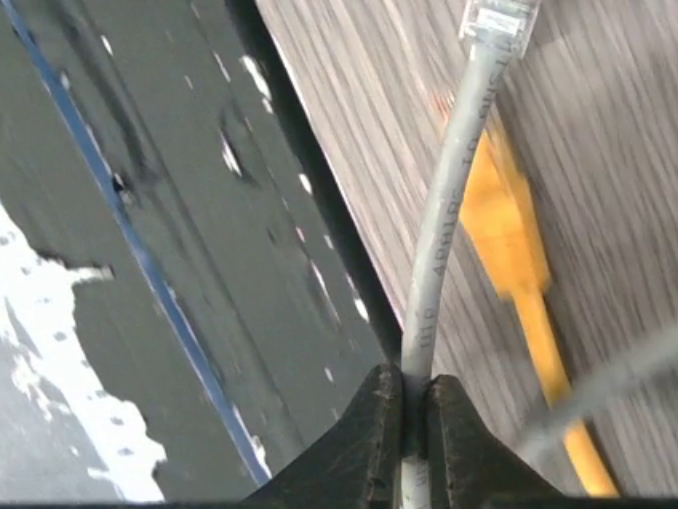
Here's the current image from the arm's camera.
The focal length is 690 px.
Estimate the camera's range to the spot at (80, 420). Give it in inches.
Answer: 9.5 in
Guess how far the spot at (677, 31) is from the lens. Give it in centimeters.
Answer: 11.7 cm
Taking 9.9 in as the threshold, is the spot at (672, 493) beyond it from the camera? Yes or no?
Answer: No
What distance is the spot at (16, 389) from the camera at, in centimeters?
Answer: 25.2 cm
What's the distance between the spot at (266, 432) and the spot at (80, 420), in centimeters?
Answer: 7.6 cm
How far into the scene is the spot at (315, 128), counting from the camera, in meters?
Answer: 0.160 m
